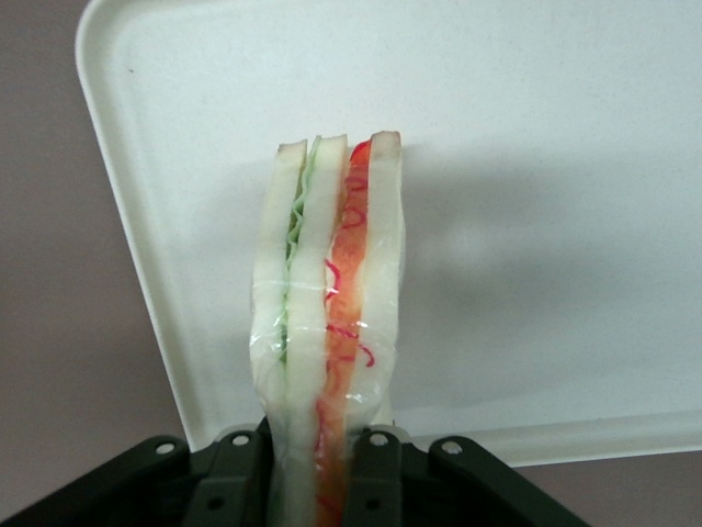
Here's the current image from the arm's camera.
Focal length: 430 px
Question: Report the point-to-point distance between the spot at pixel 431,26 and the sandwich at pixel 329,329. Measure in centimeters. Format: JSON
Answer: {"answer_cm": 14.4}

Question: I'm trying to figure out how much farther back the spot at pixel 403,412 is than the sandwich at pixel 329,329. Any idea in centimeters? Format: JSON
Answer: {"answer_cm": 12.2}

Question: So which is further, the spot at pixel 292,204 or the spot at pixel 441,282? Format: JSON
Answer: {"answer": "spot at pixel 441,282"}

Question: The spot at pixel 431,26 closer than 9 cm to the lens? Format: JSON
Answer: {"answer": false}

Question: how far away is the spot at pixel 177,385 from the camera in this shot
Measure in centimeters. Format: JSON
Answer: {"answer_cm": 23.8}

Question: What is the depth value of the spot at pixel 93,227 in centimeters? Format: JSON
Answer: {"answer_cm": 21.9}

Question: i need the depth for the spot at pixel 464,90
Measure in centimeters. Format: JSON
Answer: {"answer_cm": 19.4}

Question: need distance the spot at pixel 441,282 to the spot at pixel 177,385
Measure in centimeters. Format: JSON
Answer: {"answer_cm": 15.7}

